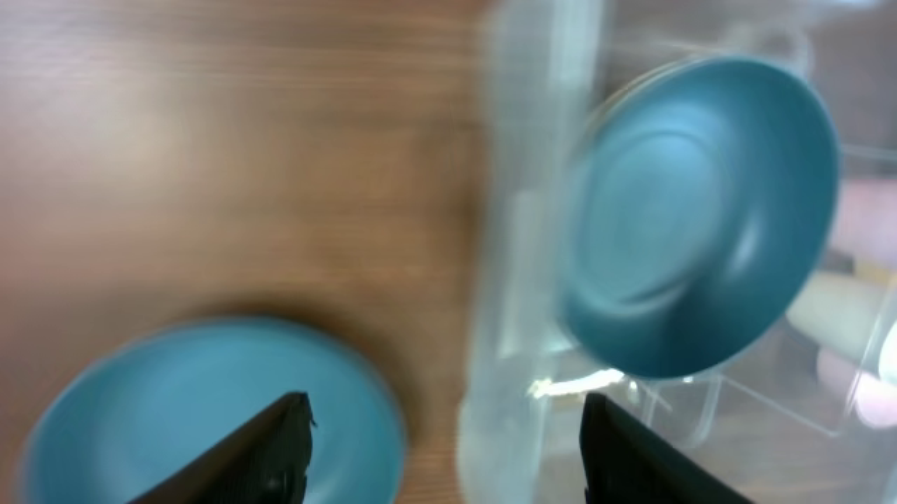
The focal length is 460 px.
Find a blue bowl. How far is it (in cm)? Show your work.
Position in the image: (702, 186)
Edge pixels: (690, 374), (708, 61)
Size in the image = √((708 − 690)² + (374 − 61)²) = 314 px
Physical size ≈ 19.9 cm
Distance = focal length × physical size / size in the image = 460 × 19.9 / 314 = 29.2 cm
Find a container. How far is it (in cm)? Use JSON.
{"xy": [774, 419], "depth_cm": 42.8}
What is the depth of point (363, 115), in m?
0.269
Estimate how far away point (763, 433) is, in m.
0.430
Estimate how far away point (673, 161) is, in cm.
30.6
